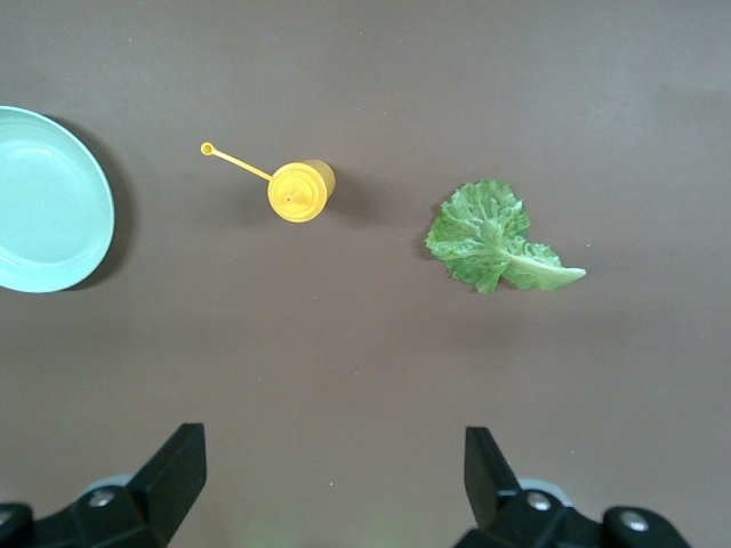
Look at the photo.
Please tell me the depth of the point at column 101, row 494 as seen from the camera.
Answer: about 10.7 cm
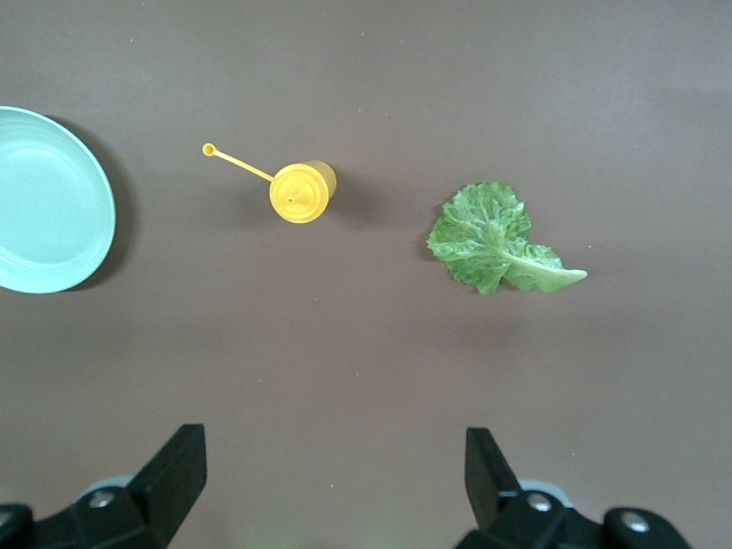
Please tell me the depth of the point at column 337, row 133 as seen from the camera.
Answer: about 47.6 cm
